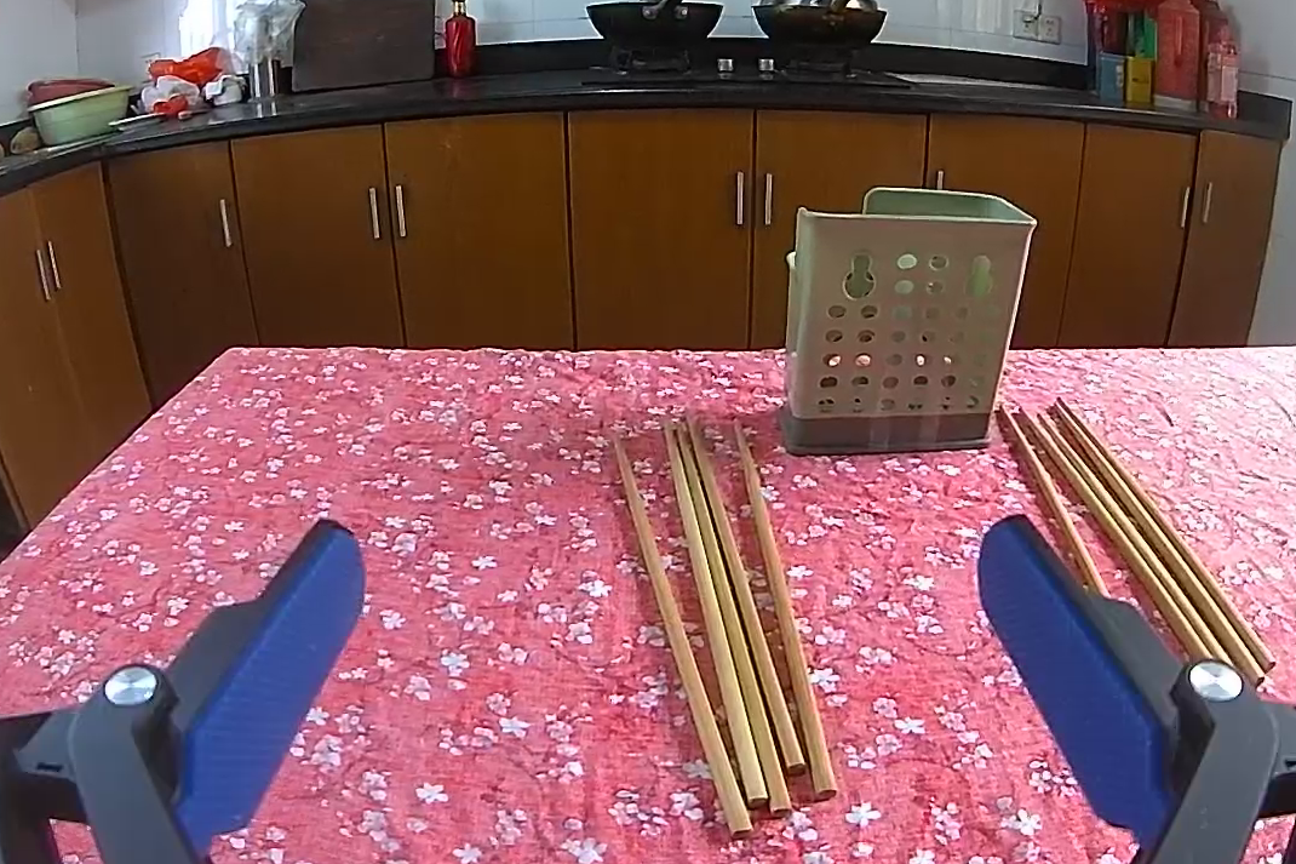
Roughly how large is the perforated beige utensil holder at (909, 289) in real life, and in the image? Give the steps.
Real size ~ 15.4 cm
Opposite edges: (901, 450), (913, 189)
Size in the image = sqrt((913 - 901)**2 + (450 - 189)**2) = 261 px
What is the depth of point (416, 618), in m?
0.287
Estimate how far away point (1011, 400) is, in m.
0.478
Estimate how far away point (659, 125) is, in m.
1.438
